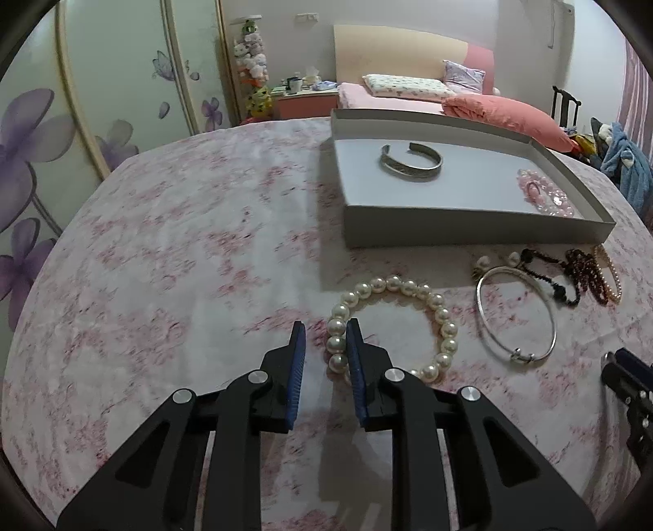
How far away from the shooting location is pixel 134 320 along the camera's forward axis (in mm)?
134

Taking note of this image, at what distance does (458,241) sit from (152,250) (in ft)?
0.788

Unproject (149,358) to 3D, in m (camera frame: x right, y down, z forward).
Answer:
(-0.107, 0.056, 0.118)

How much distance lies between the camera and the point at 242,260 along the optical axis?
16.3cm

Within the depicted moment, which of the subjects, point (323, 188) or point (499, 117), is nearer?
point (323, 188)

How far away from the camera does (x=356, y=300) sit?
0.453 ft

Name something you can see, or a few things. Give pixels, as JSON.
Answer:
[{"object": "large white pearl bracelet", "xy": [446, 325]}]

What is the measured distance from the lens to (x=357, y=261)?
159 millimetres

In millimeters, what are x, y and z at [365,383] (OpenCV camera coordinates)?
(13, 38, 75)

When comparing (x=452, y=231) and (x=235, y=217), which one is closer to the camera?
(x=452, y=231)

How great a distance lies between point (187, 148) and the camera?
31.7 cm

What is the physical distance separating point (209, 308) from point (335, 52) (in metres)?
2.164

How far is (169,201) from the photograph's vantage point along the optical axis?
22.1 cm

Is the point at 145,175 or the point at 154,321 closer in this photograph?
the point at 154,321

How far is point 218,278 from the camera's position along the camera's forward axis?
0.508 ft

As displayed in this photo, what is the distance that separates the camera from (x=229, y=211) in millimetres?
199

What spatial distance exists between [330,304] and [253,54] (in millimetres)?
2076

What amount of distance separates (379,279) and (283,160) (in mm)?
178
